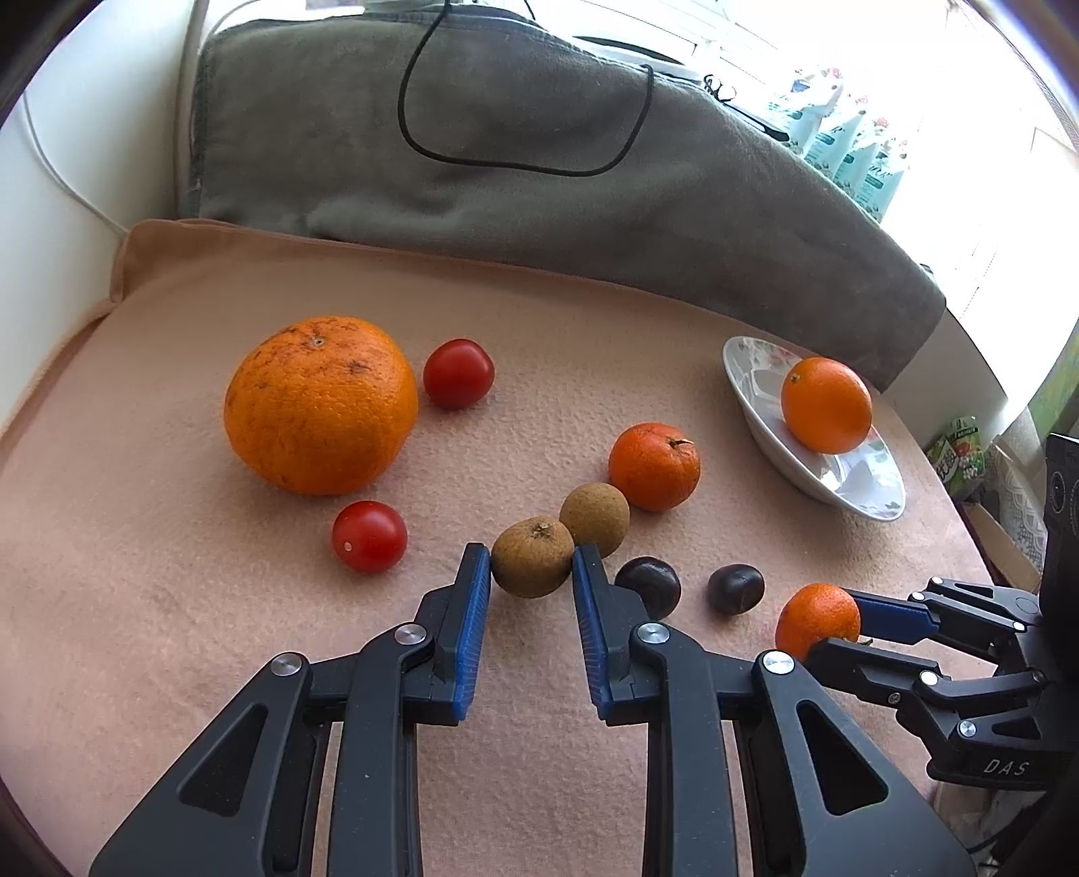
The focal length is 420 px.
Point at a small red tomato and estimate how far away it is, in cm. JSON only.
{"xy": [458, 372], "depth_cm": 18.0}
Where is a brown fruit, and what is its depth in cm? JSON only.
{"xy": [533, 552], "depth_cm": 11.7}
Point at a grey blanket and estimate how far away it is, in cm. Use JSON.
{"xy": [709, 217], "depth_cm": 25.5}
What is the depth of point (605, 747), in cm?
10.3
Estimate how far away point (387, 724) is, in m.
0.054
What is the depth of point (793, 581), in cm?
17.0
